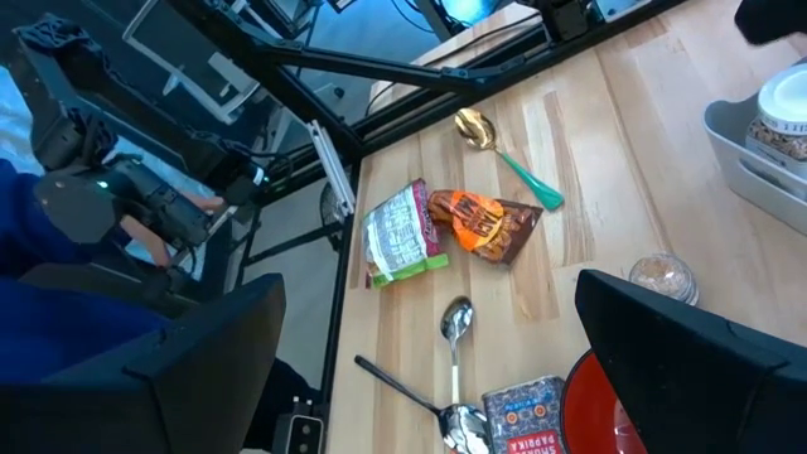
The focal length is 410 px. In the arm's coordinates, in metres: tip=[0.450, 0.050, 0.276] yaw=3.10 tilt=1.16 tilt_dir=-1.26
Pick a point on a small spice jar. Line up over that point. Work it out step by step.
Small spice jar: at (658, 275)
Spot straight below the gripper: (668, 450)
Gap right in the image ≈ 0.040 m (as if seen from straight overhead; perspective puts the point's pixel left of the landing spot)
Gap up in the image ≈ 0.095 m
Image right, in the arm's axes = (cos(yaw), sin(yaw)) = (cos(3.10), sin(3.10)) = (-0.999, 0.042)
Image up, in the arm's axes = (-sin(yaw), cos(yaw)) = (-0.042, -0.999)
Move = gap right * image right + gap up * image up = 0.040 * (-0.999, 0.042) + 0.095 * (-0.042, -0.999) = (-0.044, -0.093) m
New position = tip + move = (0.450, 0.050) + (-0.044, -0.093) = (0.406, -0.043) m
Distance to move = sqrt((-0.044)^2 + (-0.093)^2) = 0.103 m
Already lined up (within 0.02 m)? 0.103 >= 0.02, so no
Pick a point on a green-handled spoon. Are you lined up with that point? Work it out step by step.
Green-handled spoon: at (539, 189)
Spot straight below the gripper: (668, 450)
Gap right in the image ≈ -0.034 m
Gap up in the image ≈ 0.252 m
Image right, in the arm's axes = (cos(yaw), sin(yaw)) = (cos(3.10), sin(3.10)) = (-0.999, 0.042)
Image up, in the arm's axes = (-sin(yaw), cos(yaw)) = (-0.042, -0.999)
Move = gap right * image right + gap up * image up = -0.034 * (-0.999, 0.042) + 0.252 * (-0.042, -0.999) = (0.023, -0.253) m
New position = tip + move = (0.450, 0.050) + (0.023, -0.253) = (0.473, -0.203) m
Distance to move = sqrt(0.023^2 + (-0.253)^2) = 0.254 m
Lined up (within 0.02 m)? 0.254 >= 0.02, so no
